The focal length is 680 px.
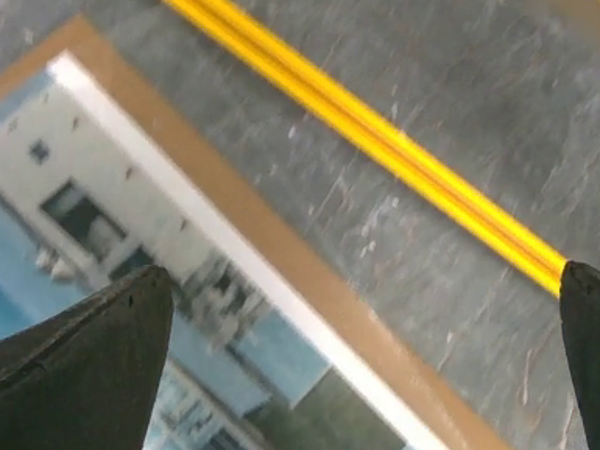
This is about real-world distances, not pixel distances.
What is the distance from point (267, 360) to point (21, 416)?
30.6 cm

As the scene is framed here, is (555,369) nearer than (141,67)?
No

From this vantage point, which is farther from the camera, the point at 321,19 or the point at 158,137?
the point at 321,19

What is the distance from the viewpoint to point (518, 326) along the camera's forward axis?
424mm

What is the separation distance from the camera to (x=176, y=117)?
0.395 metres

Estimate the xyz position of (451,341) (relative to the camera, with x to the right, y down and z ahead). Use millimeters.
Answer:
(95, 73, 415)

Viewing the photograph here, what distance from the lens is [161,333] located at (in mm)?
147

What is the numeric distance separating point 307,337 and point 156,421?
0.304ft

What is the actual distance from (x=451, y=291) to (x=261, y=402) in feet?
0.437

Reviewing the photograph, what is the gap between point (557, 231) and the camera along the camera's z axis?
0.437 m

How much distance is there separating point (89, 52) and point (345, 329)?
0.707 ft

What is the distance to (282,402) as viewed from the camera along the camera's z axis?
0.390 meters

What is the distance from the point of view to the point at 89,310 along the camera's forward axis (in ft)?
0.381

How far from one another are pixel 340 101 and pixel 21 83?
18.0cm

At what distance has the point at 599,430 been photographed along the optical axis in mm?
120

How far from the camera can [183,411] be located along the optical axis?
38.0cm

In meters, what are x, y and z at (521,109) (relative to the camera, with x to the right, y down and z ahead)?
(0.150, -0.078, 0.441)

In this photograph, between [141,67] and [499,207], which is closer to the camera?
[141,67]

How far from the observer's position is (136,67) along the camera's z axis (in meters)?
0.395

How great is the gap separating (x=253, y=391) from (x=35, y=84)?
0.208 meters

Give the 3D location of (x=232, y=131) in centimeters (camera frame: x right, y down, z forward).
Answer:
(-3.8, -5.5, 40.3)
